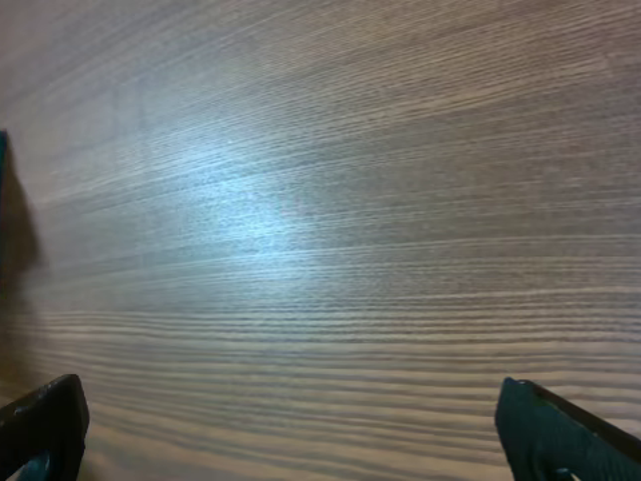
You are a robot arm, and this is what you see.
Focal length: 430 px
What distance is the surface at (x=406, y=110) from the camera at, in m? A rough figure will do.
0.30
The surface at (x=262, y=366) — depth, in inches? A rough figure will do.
13
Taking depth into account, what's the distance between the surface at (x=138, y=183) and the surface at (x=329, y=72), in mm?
210
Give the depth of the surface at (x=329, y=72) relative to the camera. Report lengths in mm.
325
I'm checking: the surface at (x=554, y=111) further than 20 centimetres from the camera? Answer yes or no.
Yes.
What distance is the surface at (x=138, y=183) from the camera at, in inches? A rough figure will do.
16
